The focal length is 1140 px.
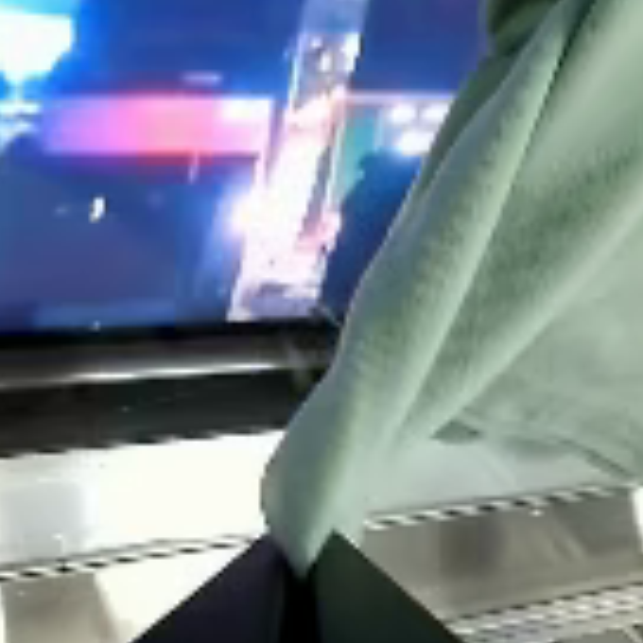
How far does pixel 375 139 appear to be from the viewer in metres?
0.32

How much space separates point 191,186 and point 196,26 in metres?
0.04

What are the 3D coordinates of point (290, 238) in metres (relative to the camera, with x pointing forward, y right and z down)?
(0.325, -0.009, -0.023)

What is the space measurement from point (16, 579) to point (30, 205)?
11.0cm

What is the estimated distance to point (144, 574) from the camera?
34.2cm

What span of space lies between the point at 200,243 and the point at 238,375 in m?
0.04

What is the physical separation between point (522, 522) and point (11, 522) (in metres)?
0.18

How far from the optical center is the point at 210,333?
32.8 cm

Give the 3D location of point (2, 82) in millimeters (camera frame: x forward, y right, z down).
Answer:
(273, -76, -57)

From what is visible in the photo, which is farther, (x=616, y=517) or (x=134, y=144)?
(x=616, y=517)

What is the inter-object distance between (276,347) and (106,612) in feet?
0.32

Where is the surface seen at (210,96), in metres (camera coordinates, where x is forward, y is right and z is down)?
(0.296, -0.029, -0.058)

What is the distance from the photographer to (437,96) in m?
0.32

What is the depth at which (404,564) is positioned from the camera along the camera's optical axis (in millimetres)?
384

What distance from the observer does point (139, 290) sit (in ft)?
1.03

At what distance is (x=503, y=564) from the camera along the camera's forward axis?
0.41m

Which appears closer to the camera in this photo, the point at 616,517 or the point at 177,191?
the point at 177,191

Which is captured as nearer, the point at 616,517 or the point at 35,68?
the point at 35,68

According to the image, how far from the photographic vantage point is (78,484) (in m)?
0.32

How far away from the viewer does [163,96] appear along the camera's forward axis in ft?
0.95

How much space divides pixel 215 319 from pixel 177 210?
1.42 inches
